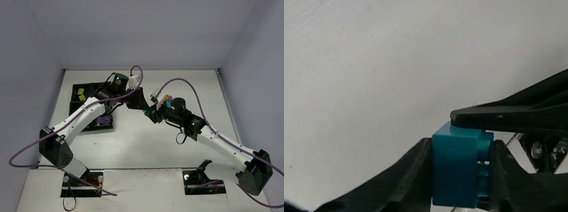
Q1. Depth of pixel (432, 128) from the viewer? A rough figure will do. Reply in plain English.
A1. Approximately 16 inches.

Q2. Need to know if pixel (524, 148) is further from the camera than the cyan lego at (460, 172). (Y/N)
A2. Y

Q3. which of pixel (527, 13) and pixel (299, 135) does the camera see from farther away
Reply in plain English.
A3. The farther one is pixel (527, 13).

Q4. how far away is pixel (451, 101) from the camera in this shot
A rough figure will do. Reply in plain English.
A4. 16 inches or so.

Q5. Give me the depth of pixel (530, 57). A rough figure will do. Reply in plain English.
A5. About 19 inches from the camera.

